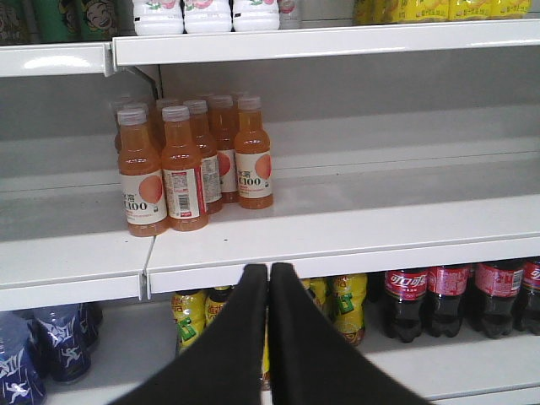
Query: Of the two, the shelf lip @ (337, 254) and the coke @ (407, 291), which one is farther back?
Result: The coke is farther.
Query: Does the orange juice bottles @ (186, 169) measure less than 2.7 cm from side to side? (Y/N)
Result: N
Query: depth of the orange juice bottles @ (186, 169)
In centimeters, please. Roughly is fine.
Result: It's 65 cm away.
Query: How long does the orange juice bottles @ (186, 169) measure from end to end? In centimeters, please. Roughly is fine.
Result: 20 cm or so.
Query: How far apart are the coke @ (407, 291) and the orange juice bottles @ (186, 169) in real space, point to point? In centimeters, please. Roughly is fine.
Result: Roughly 48 cm in a straight line.
